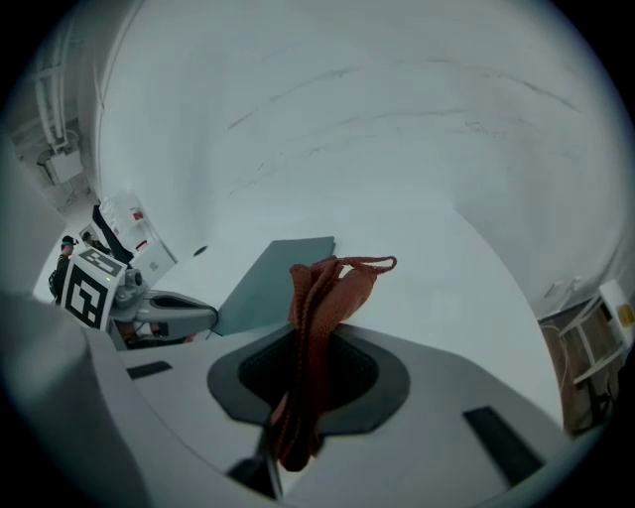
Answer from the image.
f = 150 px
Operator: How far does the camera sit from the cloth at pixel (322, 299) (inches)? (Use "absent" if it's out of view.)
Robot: about 4 inches
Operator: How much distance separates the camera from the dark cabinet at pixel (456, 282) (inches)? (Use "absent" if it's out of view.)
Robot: absent
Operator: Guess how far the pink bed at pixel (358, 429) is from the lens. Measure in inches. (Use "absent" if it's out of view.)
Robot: absent
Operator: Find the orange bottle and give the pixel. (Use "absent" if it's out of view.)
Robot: absent
